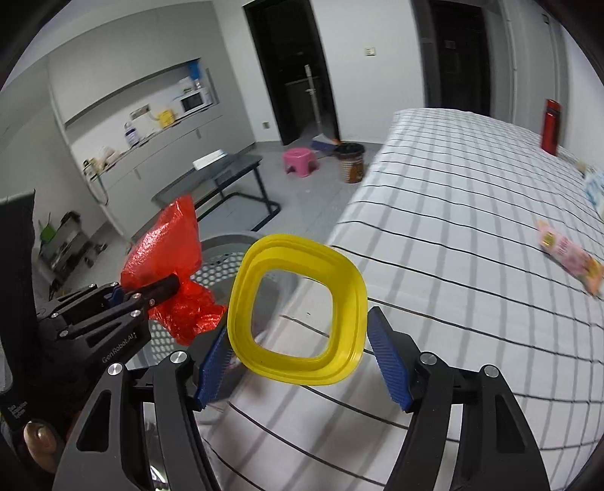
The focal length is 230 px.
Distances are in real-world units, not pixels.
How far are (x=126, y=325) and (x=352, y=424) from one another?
0.160m

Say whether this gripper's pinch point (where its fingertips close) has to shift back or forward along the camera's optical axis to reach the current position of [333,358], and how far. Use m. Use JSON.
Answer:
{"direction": "back", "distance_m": 0.025}

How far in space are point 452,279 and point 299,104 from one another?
10.673 feet

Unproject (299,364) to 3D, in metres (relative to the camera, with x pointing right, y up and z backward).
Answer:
(-0.002, -0.050, -0.101)

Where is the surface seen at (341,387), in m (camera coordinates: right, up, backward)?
(0.029, -0.099, -0.156)

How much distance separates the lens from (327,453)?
4.76 inches

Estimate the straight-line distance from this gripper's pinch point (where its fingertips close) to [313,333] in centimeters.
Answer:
7.0

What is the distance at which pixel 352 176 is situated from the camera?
1.715 meters

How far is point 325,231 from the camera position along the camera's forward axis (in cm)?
143.3

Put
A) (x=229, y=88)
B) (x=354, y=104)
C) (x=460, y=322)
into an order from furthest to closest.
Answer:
(x=229, y=88) > (x=354, y=104) > (x=460, y=322)

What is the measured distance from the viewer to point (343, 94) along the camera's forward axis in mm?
1881

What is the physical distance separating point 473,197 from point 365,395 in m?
0.308

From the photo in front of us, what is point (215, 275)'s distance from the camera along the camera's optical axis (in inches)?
16.08

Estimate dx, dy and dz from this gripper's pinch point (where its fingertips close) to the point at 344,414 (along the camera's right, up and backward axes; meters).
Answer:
(0.029, -0.078, -0.011)

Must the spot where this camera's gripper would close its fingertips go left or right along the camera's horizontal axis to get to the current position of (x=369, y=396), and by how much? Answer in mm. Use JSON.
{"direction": "right", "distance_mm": 48}

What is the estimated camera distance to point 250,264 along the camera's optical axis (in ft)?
0.357

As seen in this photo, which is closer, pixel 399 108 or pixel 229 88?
pixel 399 108

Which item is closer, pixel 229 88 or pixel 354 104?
pixel 354 104

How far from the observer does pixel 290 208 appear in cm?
168.7

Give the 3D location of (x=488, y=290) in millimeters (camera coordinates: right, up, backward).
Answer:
(184, -32, -174)

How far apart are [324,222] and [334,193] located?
33.9 cm

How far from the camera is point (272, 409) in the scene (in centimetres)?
15.2

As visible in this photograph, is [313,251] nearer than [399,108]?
Yes

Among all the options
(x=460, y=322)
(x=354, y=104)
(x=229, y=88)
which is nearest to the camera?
(x=460, y=322)

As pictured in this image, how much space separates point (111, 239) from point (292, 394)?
10.500 ft

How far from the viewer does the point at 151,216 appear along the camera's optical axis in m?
2.031

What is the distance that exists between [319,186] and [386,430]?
1840mm
